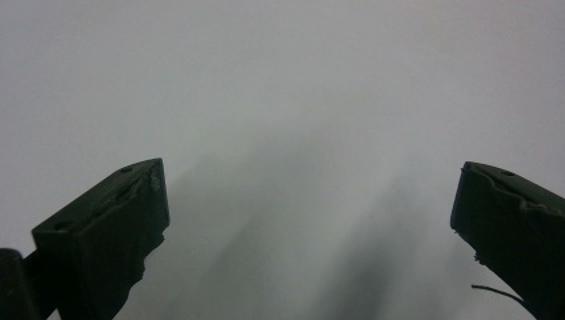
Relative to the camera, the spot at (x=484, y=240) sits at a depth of 7.8 centimetres.
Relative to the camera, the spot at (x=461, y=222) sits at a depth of 8.6 centimetres.
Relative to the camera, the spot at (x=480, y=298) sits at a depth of 11.1 centimetres.
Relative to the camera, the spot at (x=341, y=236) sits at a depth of 12.3 centimetres.
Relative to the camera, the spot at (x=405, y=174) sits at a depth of 13.7 centimetres.
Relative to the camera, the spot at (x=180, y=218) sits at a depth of 12.7 centimetres.
